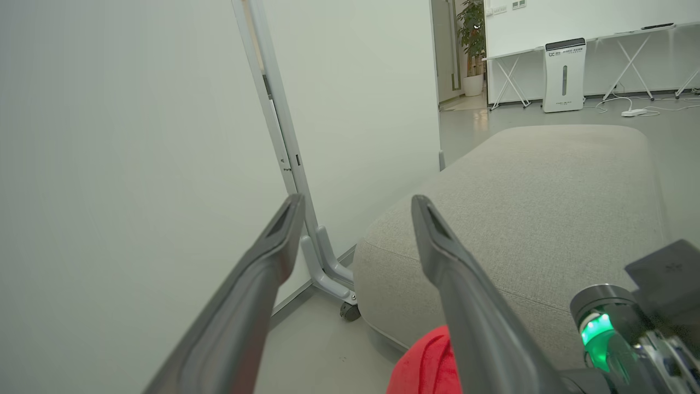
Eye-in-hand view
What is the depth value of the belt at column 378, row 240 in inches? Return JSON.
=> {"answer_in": null}
